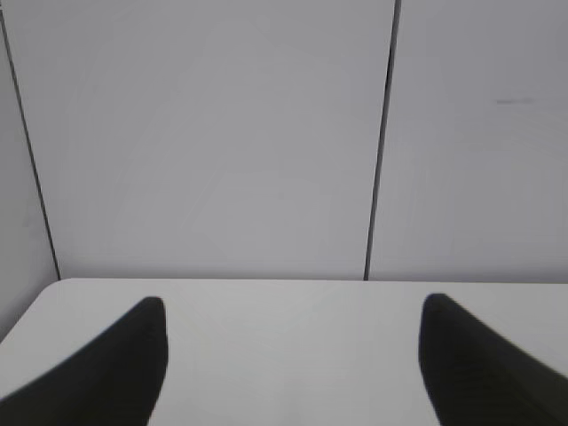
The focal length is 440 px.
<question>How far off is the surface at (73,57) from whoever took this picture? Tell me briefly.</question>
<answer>The surface at (73,57) sits about 42.1 cm away.</answer>
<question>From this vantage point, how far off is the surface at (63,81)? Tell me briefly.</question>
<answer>The camera is 43.1 cm from the surface at (63,81).</answer>
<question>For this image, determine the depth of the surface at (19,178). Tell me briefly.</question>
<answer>The depth is 46.3 cm.</answer>
